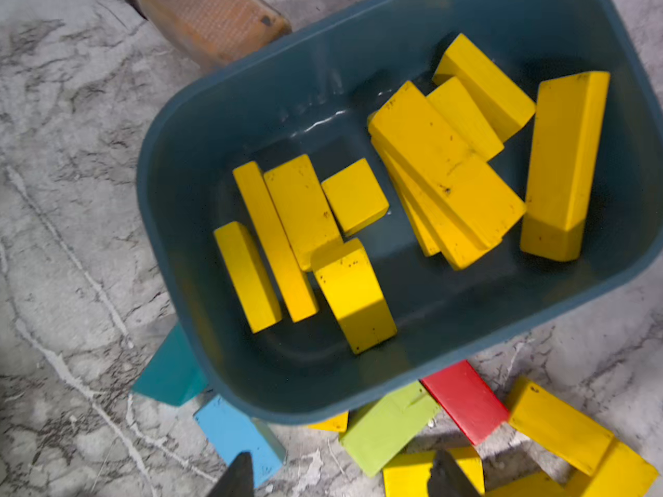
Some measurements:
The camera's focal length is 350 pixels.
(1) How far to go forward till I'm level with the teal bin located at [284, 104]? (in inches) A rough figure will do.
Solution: 6 in
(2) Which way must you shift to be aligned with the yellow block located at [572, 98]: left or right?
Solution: right
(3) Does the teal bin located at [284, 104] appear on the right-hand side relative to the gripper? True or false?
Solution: false
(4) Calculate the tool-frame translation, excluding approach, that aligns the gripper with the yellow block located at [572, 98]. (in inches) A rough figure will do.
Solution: 5 in right, 3 in up
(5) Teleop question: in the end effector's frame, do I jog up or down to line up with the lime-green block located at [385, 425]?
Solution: down
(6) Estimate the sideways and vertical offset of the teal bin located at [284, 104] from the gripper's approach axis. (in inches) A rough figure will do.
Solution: 1 in left, 3 in up
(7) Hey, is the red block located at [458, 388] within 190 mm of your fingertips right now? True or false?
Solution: true
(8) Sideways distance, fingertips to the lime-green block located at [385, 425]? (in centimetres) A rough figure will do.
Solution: 3 cm right
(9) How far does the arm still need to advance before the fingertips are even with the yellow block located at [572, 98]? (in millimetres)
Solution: 126 mm
